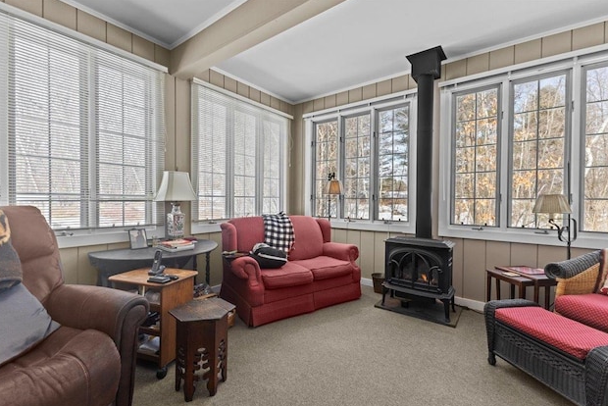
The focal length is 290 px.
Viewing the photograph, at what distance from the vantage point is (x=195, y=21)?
2.69 m

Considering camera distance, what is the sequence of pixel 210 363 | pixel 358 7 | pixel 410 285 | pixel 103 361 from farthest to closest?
1. pixel 410 285
2. pixel 358 7
3. pixel 210 363
4. pixel 103 361

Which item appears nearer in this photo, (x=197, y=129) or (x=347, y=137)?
(x=197, y=129)

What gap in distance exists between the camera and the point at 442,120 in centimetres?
346

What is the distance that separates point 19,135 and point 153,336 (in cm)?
177

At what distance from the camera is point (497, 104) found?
10.5 ft

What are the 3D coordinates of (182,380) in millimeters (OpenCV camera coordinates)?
(-784, 1153, 1880)

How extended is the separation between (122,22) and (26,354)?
2756mm

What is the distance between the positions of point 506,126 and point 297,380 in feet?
10.6

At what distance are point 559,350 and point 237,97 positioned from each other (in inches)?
154

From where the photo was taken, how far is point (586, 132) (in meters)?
2.75

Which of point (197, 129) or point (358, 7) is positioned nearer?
point (358, 7)

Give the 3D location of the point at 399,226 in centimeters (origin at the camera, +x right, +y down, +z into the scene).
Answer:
(125, 30, 381)

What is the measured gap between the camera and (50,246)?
183cm

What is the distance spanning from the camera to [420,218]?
3286 mm

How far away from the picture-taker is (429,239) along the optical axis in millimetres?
3116

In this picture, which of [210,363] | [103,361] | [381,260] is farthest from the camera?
[381,260]

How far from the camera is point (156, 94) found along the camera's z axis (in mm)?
3022

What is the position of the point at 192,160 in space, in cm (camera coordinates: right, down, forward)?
(-128, -49, 336)

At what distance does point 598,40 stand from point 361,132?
2.47 meters

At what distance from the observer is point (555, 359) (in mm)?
1671

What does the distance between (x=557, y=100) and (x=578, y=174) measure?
0.76 m
